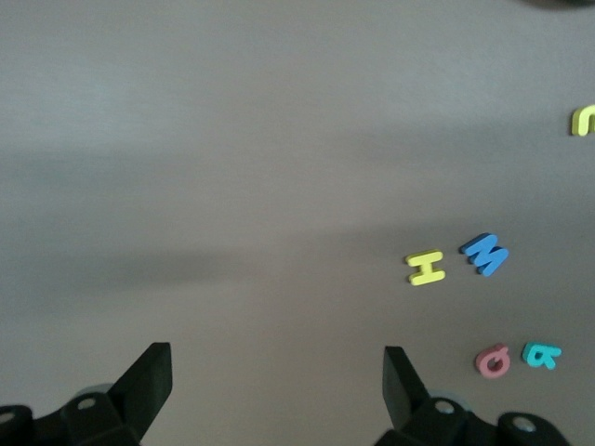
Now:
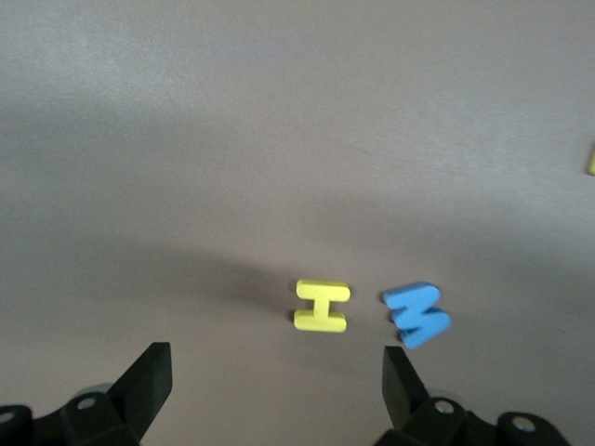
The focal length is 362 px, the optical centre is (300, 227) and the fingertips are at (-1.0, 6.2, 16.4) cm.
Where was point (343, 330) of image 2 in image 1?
[443, 277]
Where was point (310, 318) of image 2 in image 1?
[420, 277]
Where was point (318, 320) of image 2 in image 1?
[426, 276]
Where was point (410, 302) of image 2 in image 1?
[480, 248]
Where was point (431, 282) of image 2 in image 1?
[489, 231]
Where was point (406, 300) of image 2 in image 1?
[477, 248]
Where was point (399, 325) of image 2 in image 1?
[476, 264]
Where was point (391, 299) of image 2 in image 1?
[468, 250]
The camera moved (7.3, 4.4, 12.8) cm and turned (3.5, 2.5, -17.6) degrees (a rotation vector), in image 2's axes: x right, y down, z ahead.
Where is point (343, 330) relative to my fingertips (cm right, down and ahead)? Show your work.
Match in image 1: (443, 277)
Lens distortion: small
Corrected for the turn = (443, 277) rotated by (-3.5, -2.5, 17.6) degrees = (402, 337)
Disparity in x = 402 - 343 = 59 px
Pixels from centre = 402 - 300 = 102 px
Depth = (focal length × move right - pixels from centre × move ahead) / disparity = (362 × 7.3 - 102 × 12.8) / 59 = (2642.6 - 1305.6) / 59 = 1337 / 59 = 22.7 cm
Right of the camera = (x - centre x) × depth / focal length = (343 - 300) × 22.7 / 362 = 2.7 cm
Down from the camera = (y - centre y) × depth / focal length = (330 - 227) × 22.7 / 362 = 6.5 cm
From the fingertips = (right, down, depth) - fingertips = (2.7, 6.5, 22.7) - (-1.0, 6.2, 16.4) = (3.7, 0.3, 6.3) cm
Would the fingertips close on that exact spot? no
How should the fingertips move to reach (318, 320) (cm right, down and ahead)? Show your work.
Match in image 1: (426, 276)
Lens distortion: small
Corrected for the turn = (426, 276) rotated by (-3.5, -2.5, 17.6) degrees = (386, 331)
Disparity in x = 386 - 318 = 68 px
Pixels from centre = 386 - 300 = 86 px
Depth = (focal length × move right - pixels from centre × move ahead) / disparity = (362 × 7.3 - 86 × 12.8) / 68 = (2642.6 - 1100.8) / 68 = 1541.8 / 68 = 22.7 cm
Right of the camera = (x - centre x) × depth / focal length = (318 - 300) × 22.7 / 362 = 1.1 cm
Down from the camera = (y - centre y) × depth / focal length = (320 - 227) × 22.7 / 362 = 5.8 cm
From the fingertips = (right, down, depth) - fingertips = (1.1, 5.8, 22.7) - (-1.0, 6.2, 16.4) = (2.1, -0.4, 6.3) cm
Would the fingertips close on that exact spot? no
